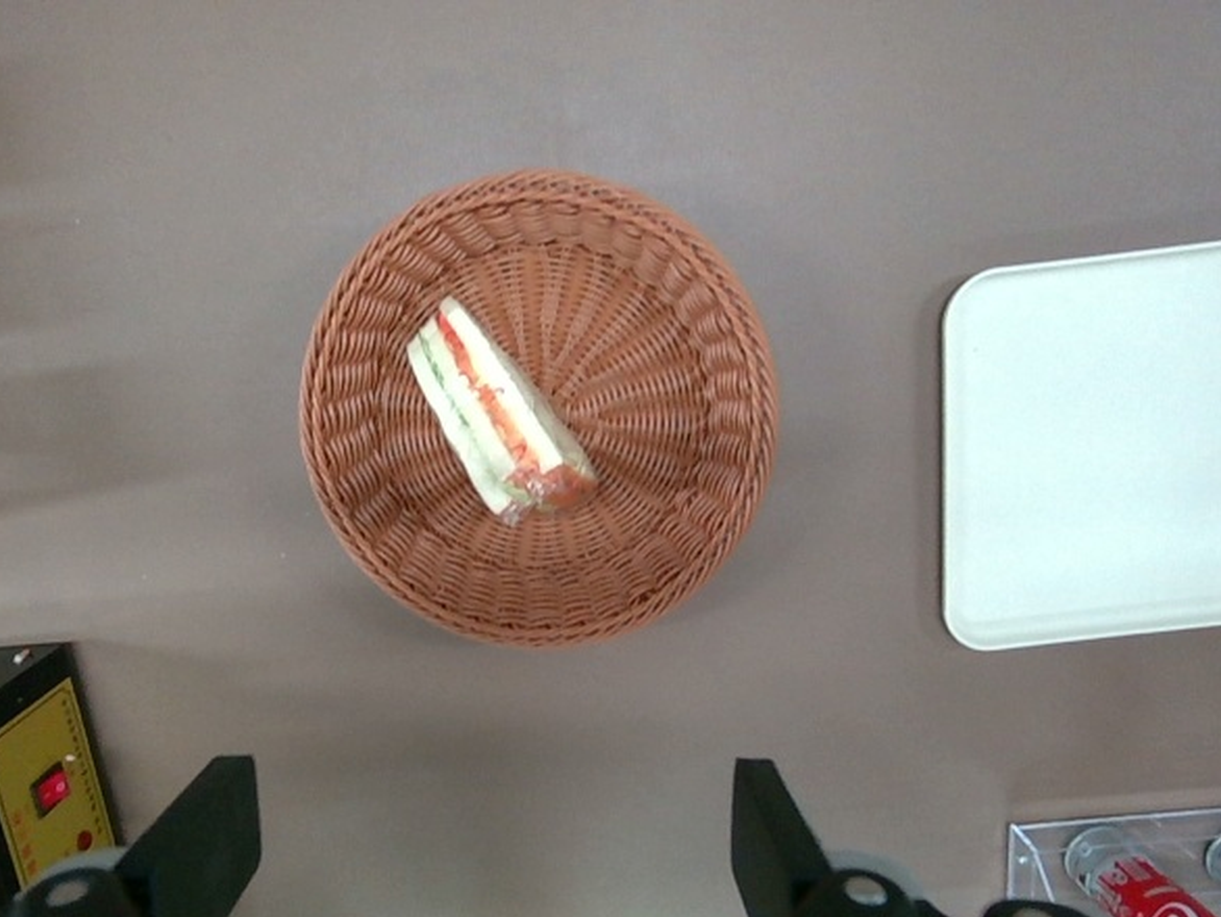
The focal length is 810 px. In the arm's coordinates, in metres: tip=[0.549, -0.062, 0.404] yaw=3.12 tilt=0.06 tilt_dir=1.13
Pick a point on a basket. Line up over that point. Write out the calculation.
Basket: pixel (692, 534)
Spot straight below the gripper: (547, 496)
Gap right in the picture ≈ 0.091 m
Gap up in the picture ≈ -0.043 m
Picture right, in the arm's axes = (cos(yaw), sin(yaw)) = (cos(3.12), sin(3.12)) = (-1.000, 0.022)
Picture up, in the arm's axes = (-sin(yaw), cos(yaw)) = (-0.022, -1.000)
Move = gap right × picture right + gap up × picture up = 0.091 × (-1.000, 0.022) + (-0.043) × (-0.022, -1.000) = (-0.090, 0.045) m
Target = tip + move = (0.549, -0.062) + (-0.090, 0.045) = (0.459, -0.017) m
Length of the move = √((-0.090)² + 0.045²) = 0.101 m
Lined up already (within 0.02 m)? 0.101 ≥ 0.02, so no
